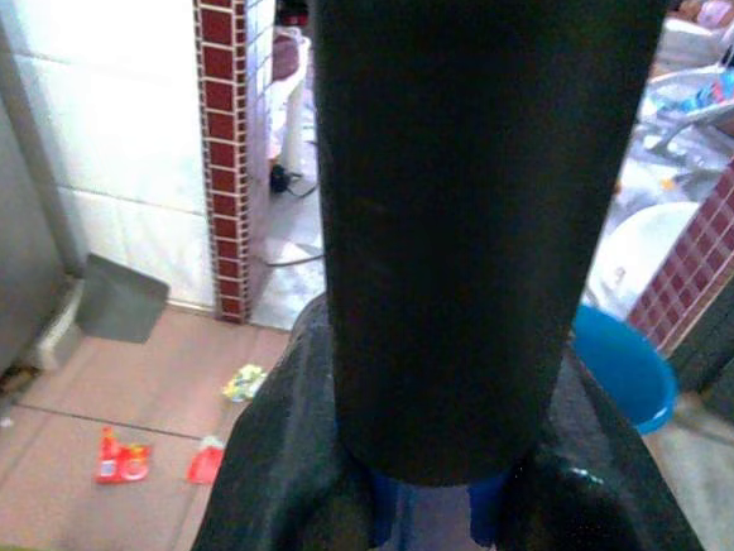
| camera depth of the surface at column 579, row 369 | 6.9 centimetres |
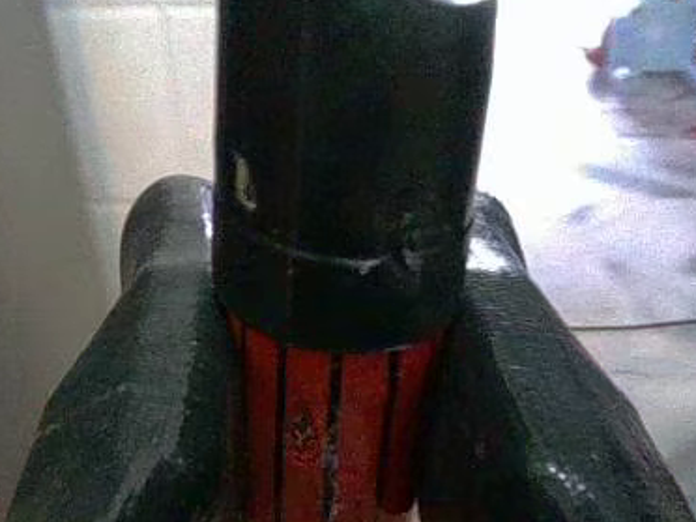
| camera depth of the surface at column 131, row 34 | 74.3 centimetres |
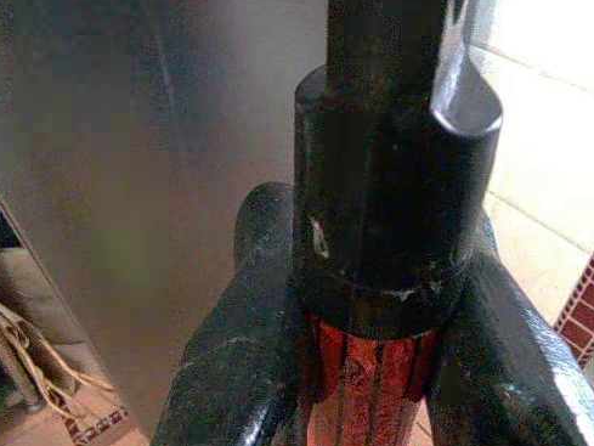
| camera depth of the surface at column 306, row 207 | 6.0 centimetres |
